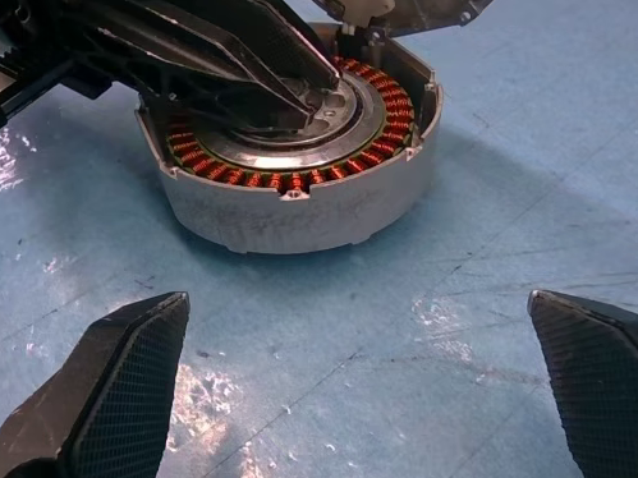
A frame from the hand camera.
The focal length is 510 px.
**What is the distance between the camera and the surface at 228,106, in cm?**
From the viewpoint of this photo, the surface at 228,106 is 14.6 centimetres away.

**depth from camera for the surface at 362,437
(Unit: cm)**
The surface at 362,437 is at a depth of 12.1 centimetres.

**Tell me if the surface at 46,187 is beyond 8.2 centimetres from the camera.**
yep

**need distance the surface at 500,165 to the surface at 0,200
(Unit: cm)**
The Euclidean distance from the surface at 500,165 to the surface at 0,200 measures 18.0 centimetres.

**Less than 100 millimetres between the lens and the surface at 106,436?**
yep

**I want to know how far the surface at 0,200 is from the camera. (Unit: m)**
Seen from the camera, the surface at 0,200 lies at a depth of 0.176 metres.

